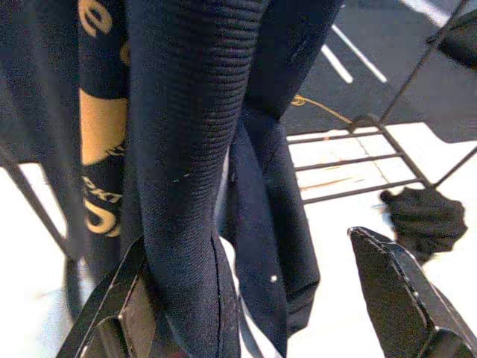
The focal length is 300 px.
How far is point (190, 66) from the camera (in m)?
0.058
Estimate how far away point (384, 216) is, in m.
0.951
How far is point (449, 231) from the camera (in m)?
0.874
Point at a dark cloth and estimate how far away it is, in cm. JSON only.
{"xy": [428, 219], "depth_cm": 88.4}
